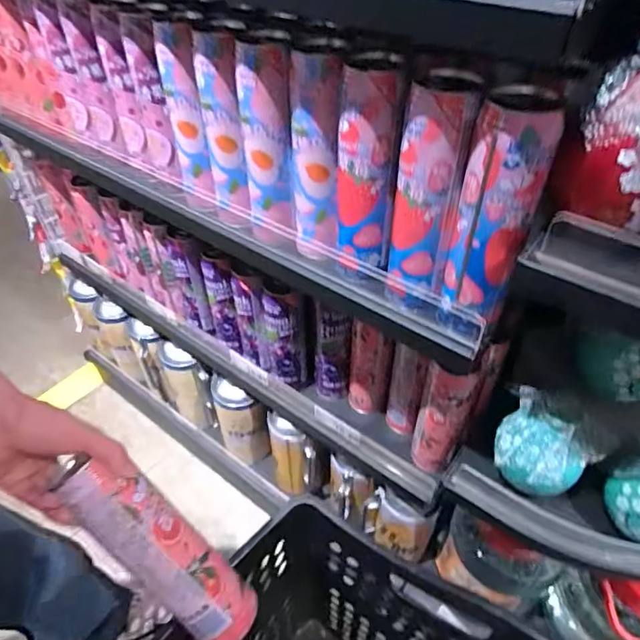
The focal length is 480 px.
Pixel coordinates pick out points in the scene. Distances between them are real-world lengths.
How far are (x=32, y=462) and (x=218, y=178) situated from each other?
1.274 feet

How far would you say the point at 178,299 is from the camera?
947mm

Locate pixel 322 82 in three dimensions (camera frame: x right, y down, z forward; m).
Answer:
(0.002, -0.223, 0.454)

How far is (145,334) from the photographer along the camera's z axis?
113.9cm

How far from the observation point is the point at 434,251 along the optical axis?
0.482 metres

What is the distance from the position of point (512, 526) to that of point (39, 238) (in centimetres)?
119.3

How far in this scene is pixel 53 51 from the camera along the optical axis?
0.725m

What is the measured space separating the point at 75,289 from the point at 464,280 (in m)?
1.096

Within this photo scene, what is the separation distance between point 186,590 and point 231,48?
53.5cm

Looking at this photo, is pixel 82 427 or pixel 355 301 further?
pixel 355 301

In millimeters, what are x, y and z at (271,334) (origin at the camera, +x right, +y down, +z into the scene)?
(-78, 23, 776)

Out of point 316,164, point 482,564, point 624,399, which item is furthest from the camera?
point 482,564

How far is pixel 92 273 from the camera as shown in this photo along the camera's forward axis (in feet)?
3.728

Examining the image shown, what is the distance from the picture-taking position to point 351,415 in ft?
2.786

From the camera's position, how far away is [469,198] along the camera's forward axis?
41.0cm

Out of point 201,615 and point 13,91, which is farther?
point 13,91

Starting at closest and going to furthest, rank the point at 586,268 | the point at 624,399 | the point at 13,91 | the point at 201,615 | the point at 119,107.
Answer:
the point at 586,268 < the point at 201,615 < the point at 624,399 < the point at 119,107 < the point at 13,91

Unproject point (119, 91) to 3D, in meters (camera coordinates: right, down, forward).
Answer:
(-0.277, -0.315, 0.668)

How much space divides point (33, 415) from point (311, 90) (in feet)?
1.229

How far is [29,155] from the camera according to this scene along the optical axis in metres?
1.077

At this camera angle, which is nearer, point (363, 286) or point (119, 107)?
point (363, 286)

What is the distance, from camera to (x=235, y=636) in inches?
18.45

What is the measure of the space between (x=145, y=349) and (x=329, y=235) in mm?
698
